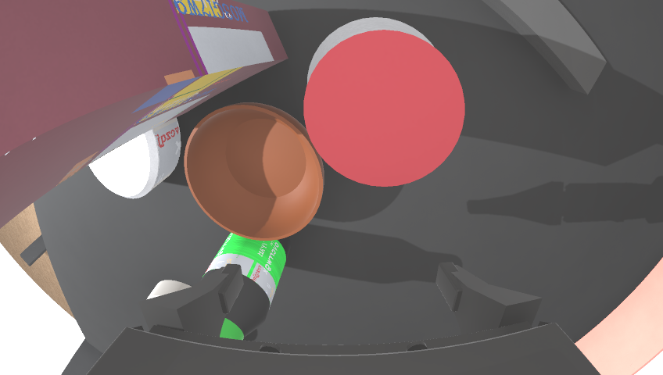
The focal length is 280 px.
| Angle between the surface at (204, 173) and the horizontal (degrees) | 70 |
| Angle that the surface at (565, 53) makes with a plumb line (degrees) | 90 |
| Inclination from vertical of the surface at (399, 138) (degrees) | 90 |
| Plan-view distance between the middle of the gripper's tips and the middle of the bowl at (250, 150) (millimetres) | 58 |
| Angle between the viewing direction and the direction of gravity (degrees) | 29 |
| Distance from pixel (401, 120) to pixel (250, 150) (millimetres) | 140 |
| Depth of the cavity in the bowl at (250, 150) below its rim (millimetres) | 28 |
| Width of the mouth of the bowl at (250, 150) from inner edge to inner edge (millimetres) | 80 |
